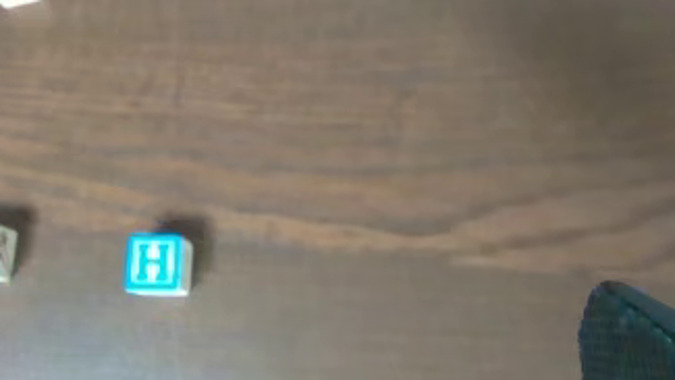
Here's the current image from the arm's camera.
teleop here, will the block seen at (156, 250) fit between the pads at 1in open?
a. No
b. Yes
a
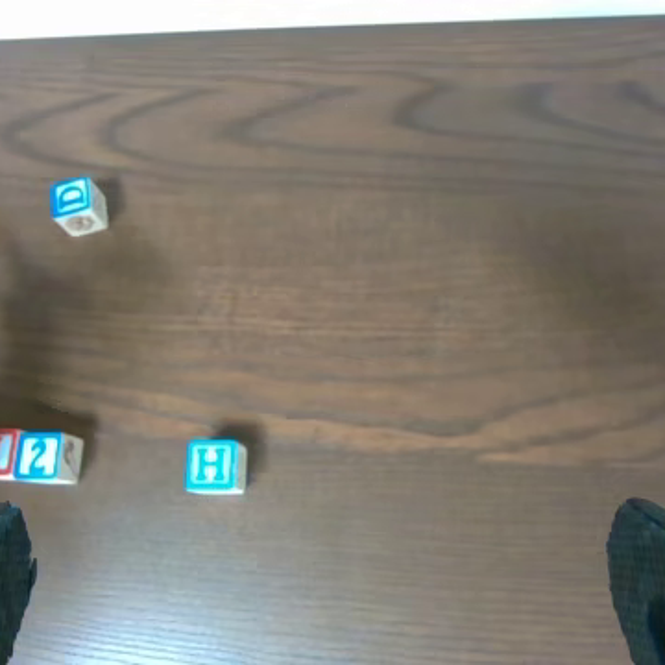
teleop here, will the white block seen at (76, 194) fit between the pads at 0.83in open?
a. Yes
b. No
b
